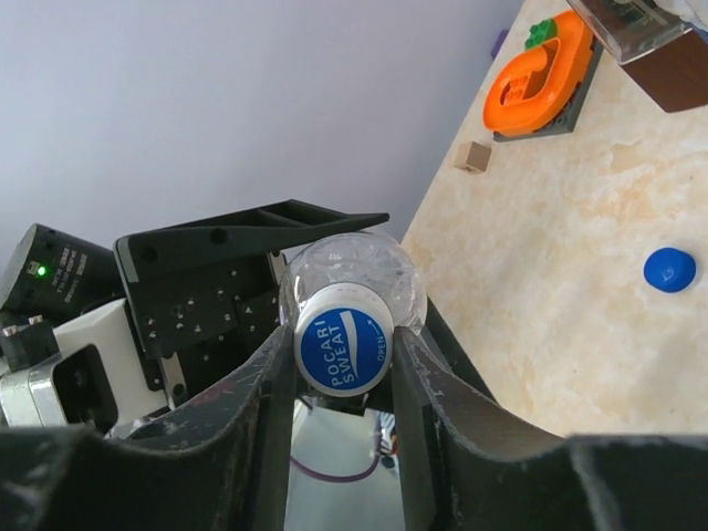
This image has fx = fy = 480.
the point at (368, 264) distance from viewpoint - 0.180 m
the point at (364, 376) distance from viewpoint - 0.141 m
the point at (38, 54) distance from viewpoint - 0.613 m
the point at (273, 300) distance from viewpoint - 0.276 m
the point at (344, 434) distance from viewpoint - 0.728 m
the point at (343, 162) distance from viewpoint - 0.752 m
